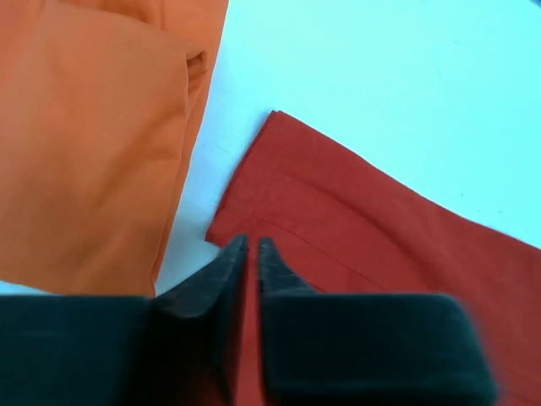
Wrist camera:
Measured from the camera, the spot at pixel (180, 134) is 19 centimetres away.
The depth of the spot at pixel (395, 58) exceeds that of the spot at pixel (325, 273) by 4 centimetres.
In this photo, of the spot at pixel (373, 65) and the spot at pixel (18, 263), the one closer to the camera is the spot at pixel (18, 263).
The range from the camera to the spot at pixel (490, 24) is 29 centimetres.
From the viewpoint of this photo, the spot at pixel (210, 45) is 22 centimetres away.
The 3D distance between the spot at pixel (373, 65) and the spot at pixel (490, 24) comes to 13 centimetres.
